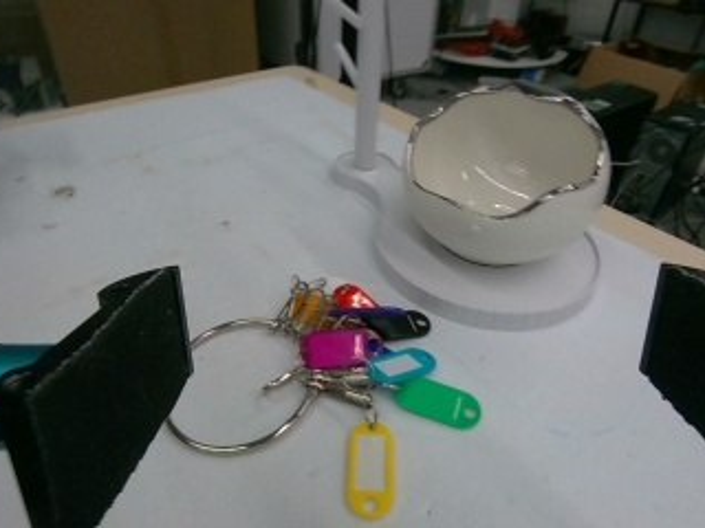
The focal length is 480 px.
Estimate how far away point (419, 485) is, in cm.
22.5
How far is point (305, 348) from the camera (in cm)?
27.4
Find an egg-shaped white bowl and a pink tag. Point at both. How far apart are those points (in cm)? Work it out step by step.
Egg-shaped white bowl: at (507, 152), depth ≈ 36.1 cm
Pink tag: at (338, 348), depth ≈ 27.2 cm
Gap in the image plane ≈ 18.1 cm
Depth gap = 36.1 − 27.2 = 8.9 cm
Total distance = √(gap in the image plane² + depth gap²) = √(18.1² + 8.9²) = 20.2 cm
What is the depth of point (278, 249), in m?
0.372
